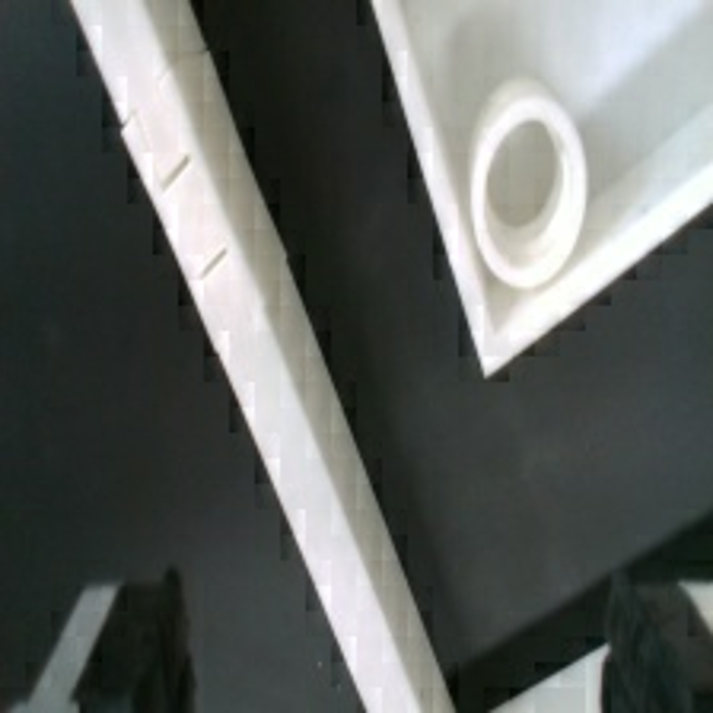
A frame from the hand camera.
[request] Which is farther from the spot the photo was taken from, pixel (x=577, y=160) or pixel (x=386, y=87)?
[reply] Pixel (x=386, y=87) is the more distant one.
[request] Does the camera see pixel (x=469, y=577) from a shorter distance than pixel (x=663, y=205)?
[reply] no
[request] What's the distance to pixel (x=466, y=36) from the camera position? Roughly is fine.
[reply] About 167 millimeters.
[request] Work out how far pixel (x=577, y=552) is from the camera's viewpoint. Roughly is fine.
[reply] 206 millimeters from the camera.
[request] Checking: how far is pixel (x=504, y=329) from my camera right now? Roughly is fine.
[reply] 156 millimeters.
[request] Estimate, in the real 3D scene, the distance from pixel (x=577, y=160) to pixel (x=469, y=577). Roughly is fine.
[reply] About 112 millimeters.
